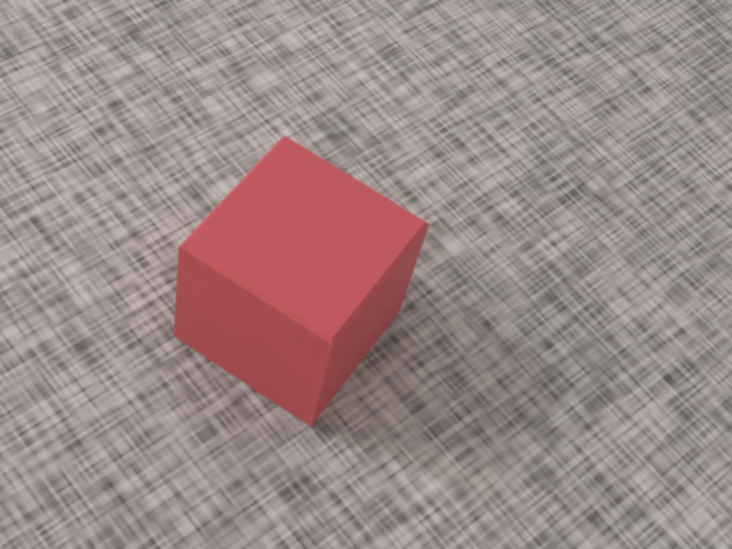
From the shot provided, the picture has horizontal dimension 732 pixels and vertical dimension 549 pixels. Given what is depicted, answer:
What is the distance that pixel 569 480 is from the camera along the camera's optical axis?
0.434 metres

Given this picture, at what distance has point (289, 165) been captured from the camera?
1.366 feet

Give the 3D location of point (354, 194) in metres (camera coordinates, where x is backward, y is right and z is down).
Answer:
(-0.414, -0.004, -0.026)

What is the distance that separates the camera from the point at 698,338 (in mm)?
476

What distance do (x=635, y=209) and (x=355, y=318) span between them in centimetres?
16.5

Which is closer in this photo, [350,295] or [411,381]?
[350,295]

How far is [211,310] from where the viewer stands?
1.348ft

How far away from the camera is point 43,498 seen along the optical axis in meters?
0.402

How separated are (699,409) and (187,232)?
199 mm

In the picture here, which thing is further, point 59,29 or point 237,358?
point 59,29

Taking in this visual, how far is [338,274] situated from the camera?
396mm

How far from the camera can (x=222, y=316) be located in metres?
0.409

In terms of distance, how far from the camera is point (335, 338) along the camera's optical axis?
0.384 metres

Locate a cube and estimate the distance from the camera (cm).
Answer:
[295, 277], 39.3 cm

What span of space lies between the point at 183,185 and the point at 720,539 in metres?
0.232

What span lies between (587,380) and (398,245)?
0.100 meters

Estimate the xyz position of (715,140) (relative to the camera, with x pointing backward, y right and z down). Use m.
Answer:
(-0.533, 0.148, -0.057)

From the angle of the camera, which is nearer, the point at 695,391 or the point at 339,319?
the point at 339,319
